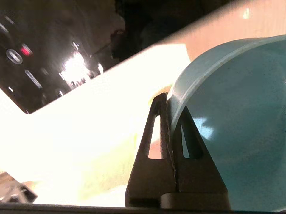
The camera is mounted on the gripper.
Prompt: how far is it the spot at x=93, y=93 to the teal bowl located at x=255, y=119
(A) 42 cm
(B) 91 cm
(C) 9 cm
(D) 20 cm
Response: D

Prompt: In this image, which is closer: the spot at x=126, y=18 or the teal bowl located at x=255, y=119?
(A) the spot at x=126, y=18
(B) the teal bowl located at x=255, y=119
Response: B

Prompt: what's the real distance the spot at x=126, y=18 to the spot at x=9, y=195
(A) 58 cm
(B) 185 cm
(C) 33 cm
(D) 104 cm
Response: C

